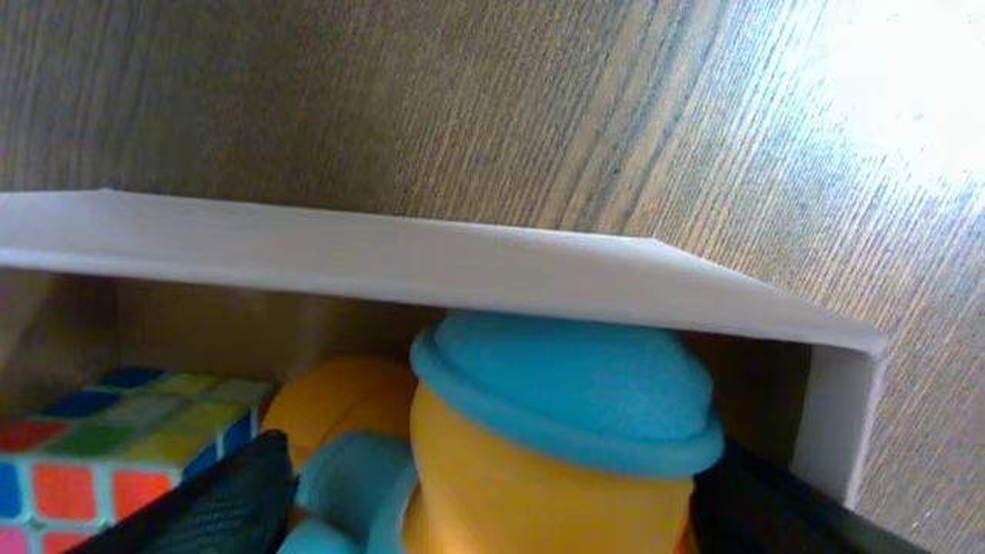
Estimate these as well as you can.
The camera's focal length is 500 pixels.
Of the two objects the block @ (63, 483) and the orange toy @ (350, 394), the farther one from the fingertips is the block.
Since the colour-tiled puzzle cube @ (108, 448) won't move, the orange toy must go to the left in the image to meet it.
